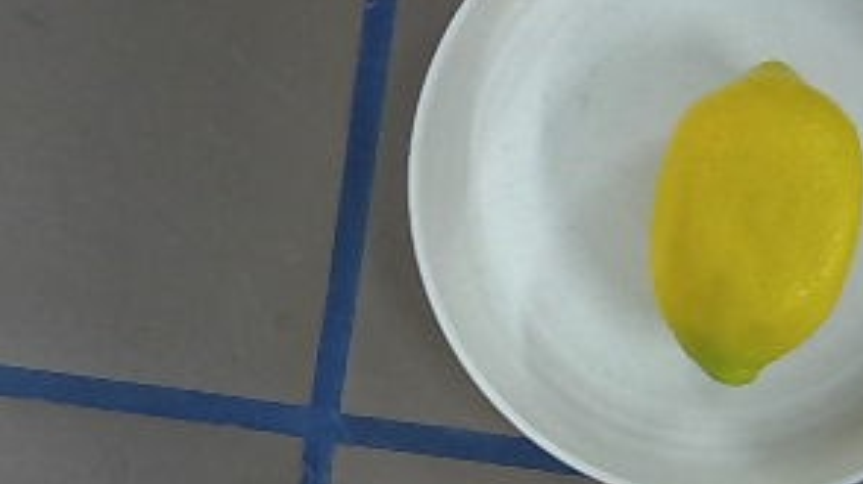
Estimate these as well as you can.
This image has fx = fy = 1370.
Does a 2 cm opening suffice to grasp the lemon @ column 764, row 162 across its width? no
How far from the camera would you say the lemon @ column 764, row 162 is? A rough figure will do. approx. 38 cm
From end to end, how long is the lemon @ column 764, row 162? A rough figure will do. approx. 9 cm
